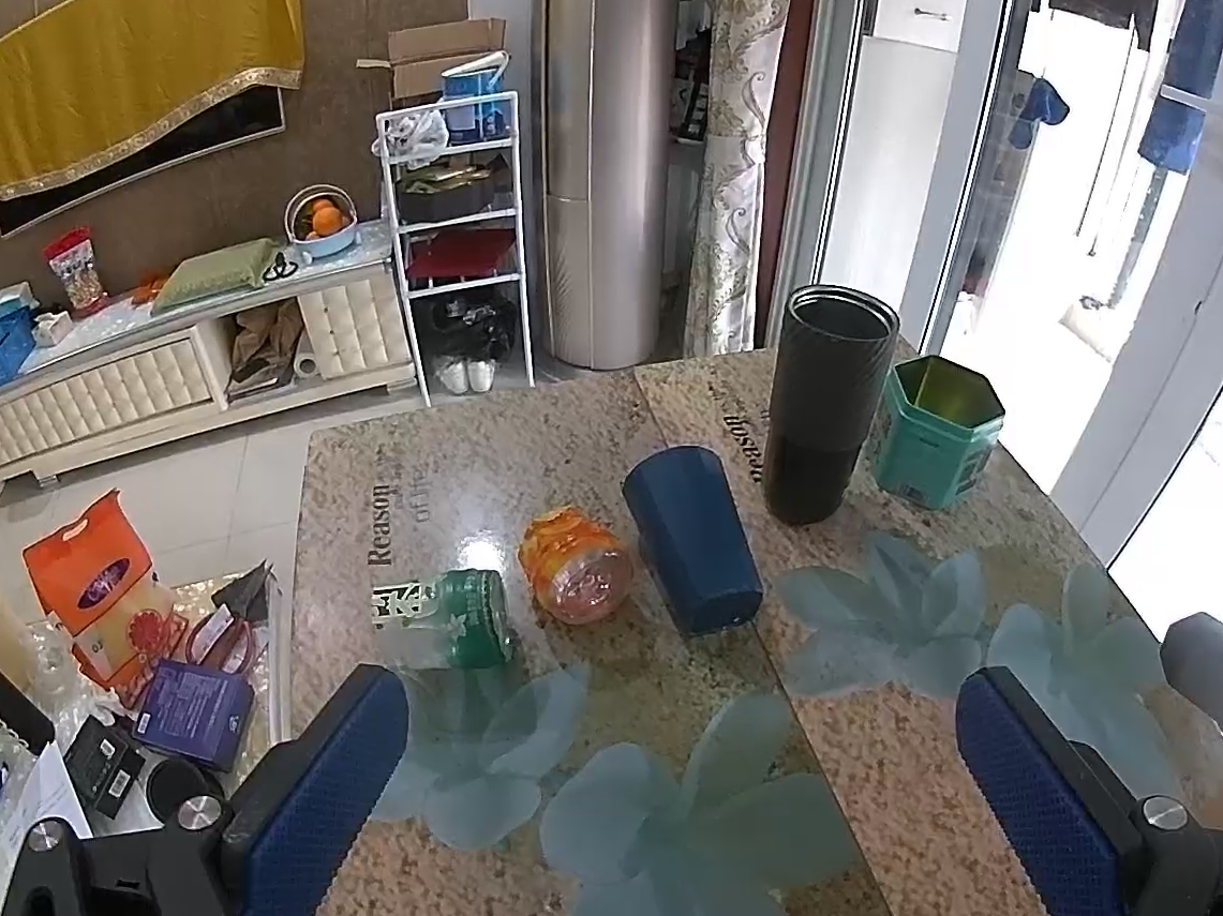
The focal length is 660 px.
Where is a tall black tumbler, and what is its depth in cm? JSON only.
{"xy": [834, 422], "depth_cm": 42.7}
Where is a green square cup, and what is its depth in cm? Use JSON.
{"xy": [953, 426], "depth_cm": 47.7}
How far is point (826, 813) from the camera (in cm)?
34.8
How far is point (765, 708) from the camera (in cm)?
39.8
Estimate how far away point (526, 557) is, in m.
0.422
